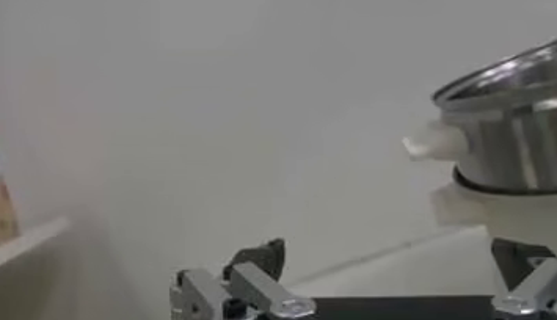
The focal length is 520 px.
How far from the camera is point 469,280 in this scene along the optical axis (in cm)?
55.8

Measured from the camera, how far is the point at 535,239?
1.173ft

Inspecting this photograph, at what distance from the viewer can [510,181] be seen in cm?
35.3

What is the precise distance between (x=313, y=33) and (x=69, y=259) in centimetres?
50.4

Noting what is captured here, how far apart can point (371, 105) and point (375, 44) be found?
0.086m

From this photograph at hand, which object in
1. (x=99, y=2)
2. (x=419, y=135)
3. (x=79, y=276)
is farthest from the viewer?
(x=79, y=276)

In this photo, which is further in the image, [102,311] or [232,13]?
[102,311]

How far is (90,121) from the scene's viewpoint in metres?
0.802

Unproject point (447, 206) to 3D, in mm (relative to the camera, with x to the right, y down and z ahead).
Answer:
(146, 40, 433)

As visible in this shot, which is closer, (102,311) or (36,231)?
(36,231)

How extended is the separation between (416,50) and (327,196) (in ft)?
0.803

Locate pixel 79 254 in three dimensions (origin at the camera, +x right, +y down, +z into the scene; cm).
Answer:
(-29.6, 14.2, 84.6)

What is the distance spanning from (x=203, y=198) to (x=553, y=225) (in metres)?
0.543

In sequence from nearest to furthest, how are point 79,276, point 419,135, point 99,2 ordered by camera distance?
point 419,135 → point 99,2 → point 79,276

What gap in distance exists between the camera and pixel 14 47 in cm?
80.2

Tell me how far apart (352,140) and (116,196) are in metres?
0.361

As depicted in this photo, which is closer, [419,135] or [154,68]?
[419,135]

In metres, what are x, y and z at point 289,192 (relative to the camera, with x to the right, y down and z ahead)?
(0.019, 0.046, 0.766)

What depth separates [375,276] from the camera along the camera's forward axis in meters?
0.680

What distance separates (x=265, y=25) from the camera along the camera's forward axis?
72.6 centimetres

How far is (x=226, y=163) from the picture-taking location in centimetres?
77.5

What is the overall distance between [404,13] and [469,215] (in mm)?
374

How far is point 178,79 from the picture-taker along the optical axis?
765 millimetres
